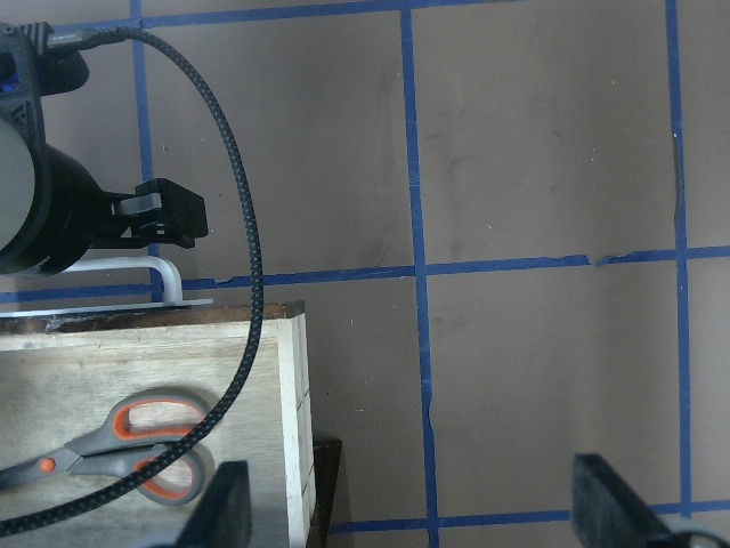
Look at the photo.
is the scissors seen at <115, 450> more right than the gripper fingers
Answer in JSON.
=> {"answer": false}
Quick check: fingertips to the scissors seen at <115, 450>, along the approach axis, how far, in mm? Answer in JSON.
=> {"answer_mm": 206}
